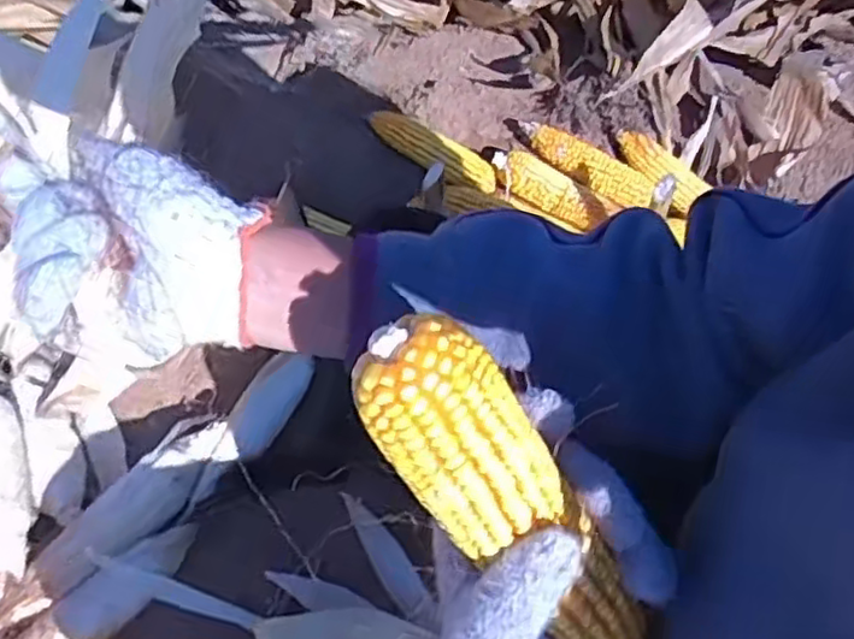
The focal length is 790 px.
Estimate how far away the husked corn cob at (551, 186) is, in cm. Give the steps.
Opposite edges: (493, 157), (600, 224)
Physical size ≈ 16.3 cm
Size in pixels = √((600 − 493)² + (224 − 157)²) = 126 px
Distance = focal length × physical size / size in pixels = 790 × 16.3 / 126 = 102.2 cm
